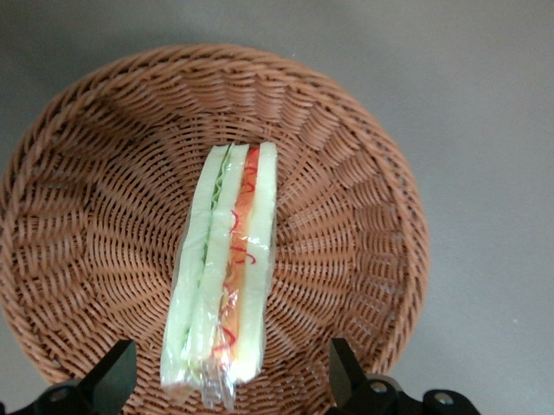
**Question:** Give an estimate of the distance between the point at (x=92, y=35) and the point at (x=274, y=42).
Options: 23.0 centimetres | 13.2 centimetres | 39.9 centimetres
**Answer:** 13.2 centimetres

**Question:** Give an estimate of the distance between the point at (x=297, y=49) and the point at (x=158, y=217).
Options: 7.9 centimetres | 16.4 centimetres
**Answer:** 16.4 centimetres

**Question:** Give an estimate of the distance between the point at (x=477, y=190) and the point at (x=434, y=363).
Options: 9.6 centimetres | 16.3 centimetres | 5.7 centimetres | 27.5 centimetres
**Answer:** 16.3 centimetres

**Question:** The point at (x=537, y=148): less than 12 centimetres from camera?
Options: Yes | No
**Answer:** No

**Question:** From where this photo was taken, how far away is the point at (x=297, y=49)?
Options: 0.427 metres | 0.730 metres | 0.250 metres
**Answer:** 0.250 metres

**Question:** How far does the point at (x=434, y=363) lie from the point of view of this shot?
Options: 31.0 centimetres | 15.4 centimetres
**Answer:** 31.0 centimetres

